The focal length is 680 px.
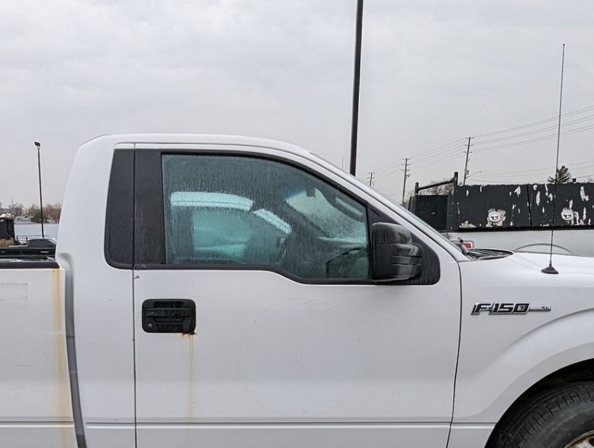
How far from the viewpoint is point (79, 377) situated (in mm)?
2808

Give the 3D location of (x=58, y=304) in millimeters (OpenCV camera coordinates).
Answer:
(-1031, 335, 2791)

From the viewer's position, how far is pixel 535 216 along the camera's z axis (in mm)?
11084

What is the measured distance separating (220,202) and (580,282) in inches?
64.7

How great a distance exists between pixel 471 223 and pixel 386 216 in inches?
327

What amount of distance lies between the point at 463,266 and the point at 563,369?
2.47 ft

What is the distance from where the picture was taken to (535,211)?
36.4ft

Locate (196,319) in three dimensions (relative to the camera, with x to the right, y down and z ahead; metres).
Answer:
(-0.44, 0.41, 2.91)

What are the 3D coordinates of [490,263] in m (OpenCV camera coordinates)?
(0.83, 0.20, 3.30)

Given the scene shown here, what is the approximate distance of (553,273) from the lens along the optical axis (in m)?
3.40

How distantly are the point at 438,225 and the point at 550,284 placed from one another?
916 centimetres

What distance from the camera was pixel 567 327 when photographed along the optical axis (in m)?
3.29

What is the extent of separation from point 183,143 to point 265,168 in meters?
0.39

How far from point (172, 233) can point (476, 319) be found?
1.40 m

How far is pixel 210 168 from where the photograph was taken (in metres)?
3.15

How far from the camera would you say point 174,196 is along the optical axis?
3.07 metres

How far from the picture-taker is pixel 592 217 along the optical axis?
1052 centimetres

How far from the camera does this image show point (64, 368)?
110 inches
